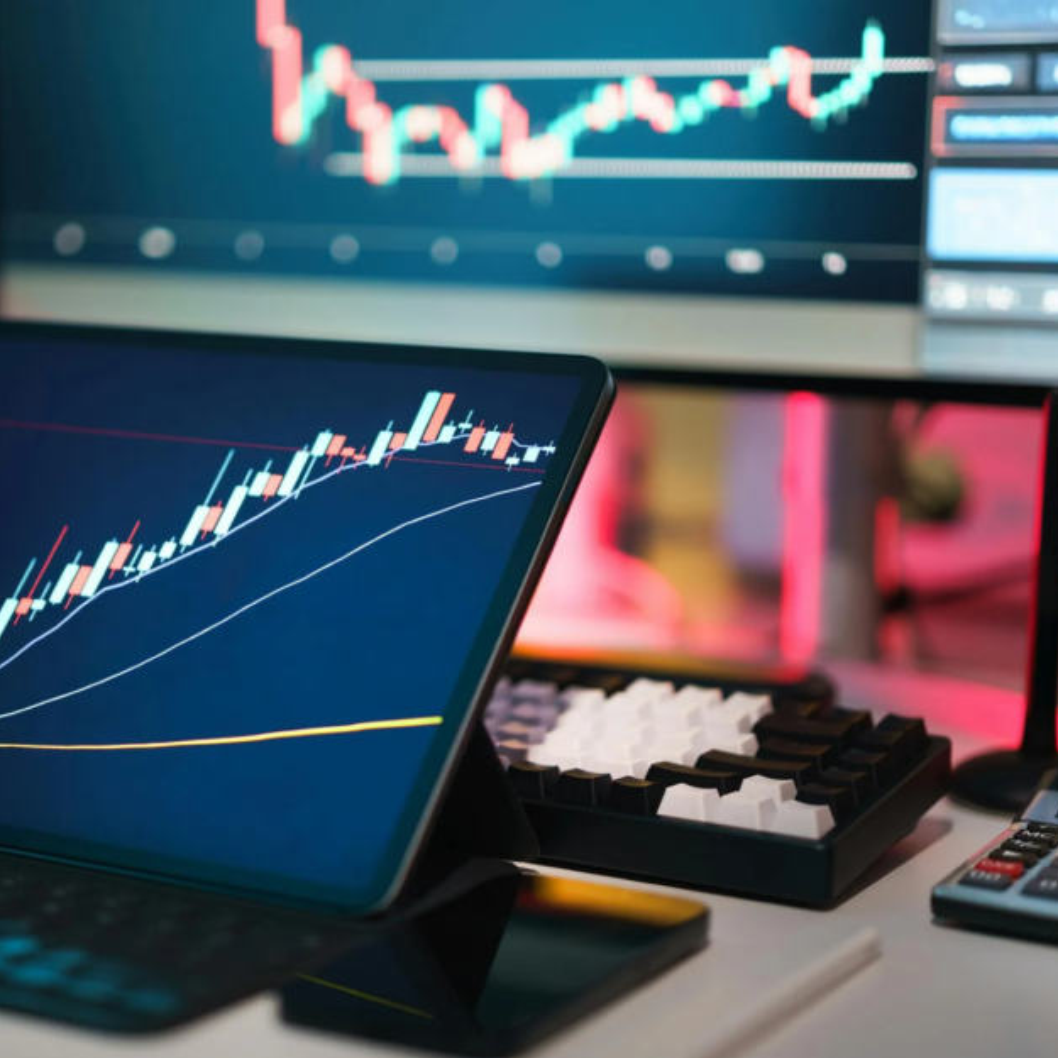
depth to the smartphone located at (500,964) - 75.5 cm.
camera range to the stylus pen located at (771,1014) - 73.8 cm.
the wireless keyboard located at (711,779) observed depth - 86.5 cm.
